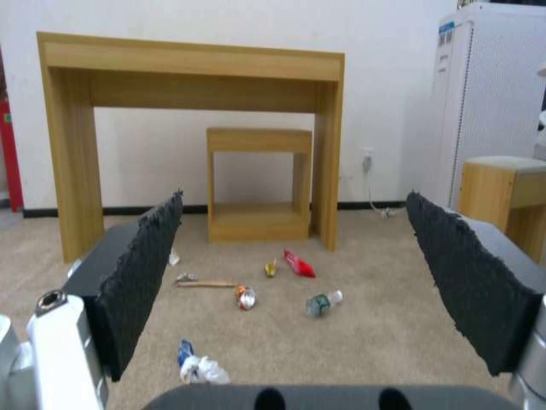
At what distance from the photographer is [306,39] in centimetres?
189.1

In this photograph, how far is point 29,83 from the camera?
166.3 centimetres

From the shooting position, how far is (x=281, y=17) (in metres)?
1.841

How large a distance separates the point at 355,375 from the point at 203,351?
456mm

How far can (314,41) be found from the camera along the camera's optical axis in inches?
74.91

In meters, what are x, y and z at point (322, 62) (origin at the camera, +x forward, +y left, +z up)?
(1.339, -0.242, 0.530)

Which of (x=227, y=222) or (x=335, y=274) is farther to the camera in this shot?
(x=227, y=222)

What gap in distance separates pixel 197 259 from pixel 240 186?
71.5 cm

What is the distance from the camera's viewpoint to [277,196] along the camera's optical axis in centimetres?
203.1

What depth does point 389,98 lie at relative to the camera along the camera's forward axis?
2056mm

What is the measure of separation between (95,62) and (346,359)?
52.60 inches

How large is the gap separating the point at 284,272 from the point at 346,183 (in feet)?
3.506

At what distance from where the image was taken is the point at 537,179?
1.266m

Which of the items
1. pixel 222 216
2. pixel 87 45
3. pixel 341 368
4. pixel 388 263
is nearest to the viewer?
pixel 341 368

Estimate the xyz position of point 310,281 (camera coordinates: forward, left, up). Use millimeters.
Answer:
(1217, -165, -251)

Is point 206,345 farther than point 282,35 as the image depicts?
No

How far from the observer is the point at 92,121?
1.516m

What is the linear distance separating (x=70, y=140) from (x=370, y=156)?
1912mm

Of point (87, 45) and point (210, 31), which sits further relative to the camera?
point (210, 31)

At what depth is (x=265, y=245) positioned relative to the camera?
152.2 cm

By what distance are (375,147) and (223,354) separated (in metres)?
1.728

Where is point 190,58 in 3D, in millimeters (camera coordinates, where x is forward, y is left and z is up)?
(1241, 379, 504)

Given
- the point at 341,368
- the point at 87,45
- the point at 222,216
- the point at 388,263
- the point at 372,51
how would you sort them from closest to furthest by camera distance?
the point at 341,368, the point at 87,45, the point at 388,263, the point at 222,216, the point at 372,51
